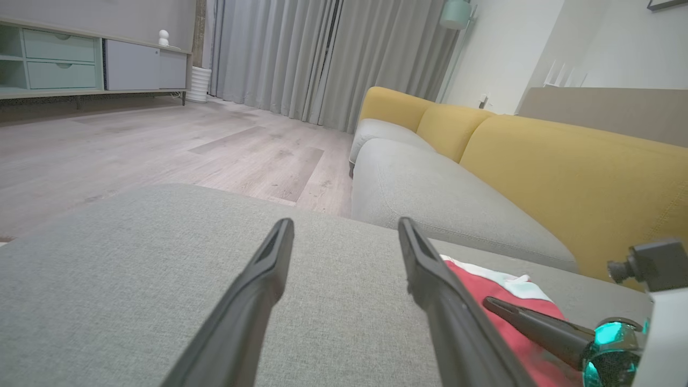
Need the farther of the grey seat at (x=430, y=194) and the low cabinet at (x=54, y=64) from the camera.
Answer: The low cabinet.
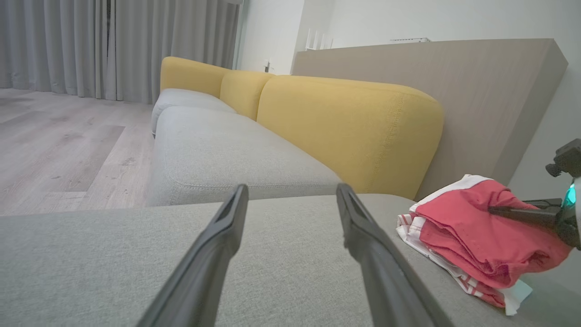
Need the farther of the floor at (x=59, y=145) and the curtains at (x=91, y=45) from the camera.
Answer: The curtains.
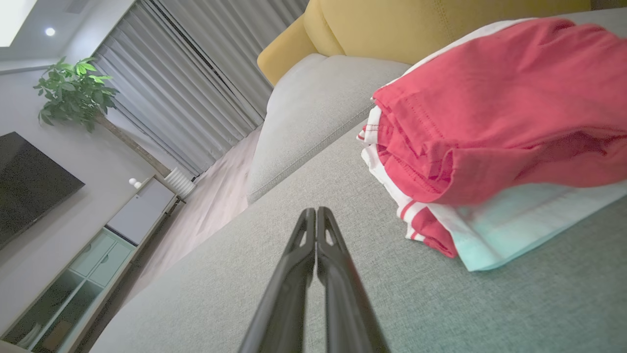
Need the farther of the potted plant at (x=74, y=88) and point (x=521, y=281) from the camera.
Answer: The potted plant at (x=74, y=88).
